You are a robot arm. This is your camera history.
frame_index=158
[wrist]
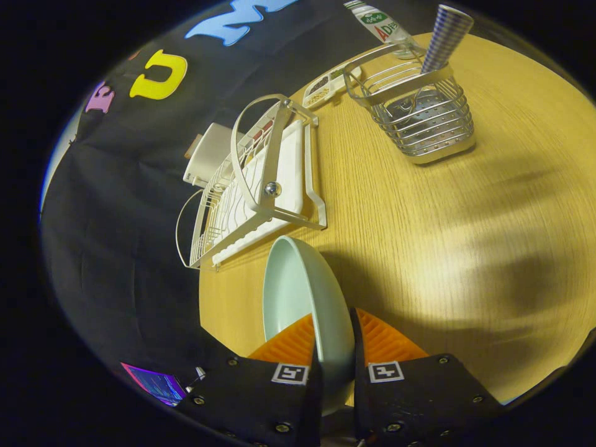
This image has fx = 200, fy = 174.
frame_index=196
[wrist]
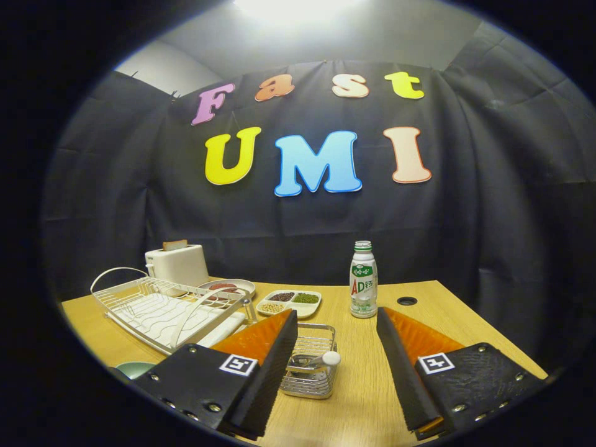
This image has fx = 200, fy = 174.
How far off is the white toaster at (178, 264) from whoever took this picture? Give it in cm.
55.4 centimeters.

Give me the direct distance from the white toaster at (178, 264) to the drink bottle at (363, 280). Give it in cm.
54.5 centimeters.

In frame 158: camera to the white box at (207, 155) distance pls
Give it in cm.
49.6 centimeters.

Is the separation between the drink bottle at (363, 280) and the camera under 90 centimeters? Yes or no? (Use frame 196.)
Yes.

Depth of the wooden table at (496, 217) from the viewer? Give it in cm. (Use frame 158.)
8.7 centimeters.

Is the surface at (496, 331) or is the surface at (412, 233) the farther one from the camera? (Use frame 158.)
The surface at (412, 233).

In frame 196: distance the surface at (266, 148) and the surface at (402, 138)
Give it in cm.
58.0 centimeters.

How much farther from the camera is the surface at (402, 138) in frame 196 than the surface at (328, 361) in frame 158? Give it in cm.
62.3 centimeters.

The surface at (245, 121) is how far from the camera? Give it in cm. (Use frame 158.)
70.7 centimeters.

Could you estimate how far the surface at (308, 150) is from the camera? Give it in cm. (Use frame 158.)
28.4 centimeters.

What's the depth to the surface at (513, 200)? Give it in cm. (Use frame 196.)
40.3 centimeters.

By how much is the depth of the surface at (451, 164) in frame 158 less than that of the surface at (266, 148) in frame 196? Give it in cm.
70.4 centimeters.

